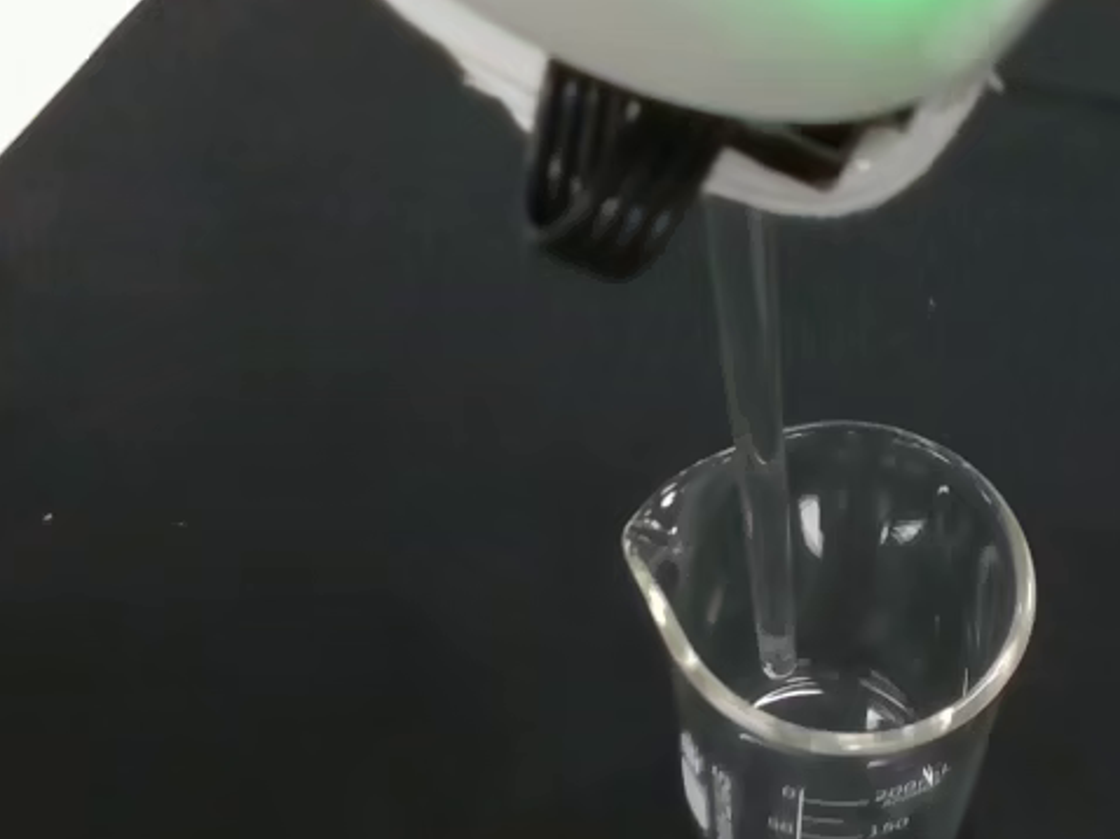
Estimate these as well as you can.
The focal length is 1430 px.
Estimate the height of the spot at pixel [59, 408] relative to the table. Approximately 0.000m
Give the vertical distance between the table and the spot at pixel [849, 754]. Approximately 0.093m
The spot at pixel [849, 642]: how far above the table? Approximately 0.033m
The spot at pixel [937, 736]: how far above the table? Approximately 0.094m
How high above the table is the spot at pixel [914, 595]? Approximately 0.062m
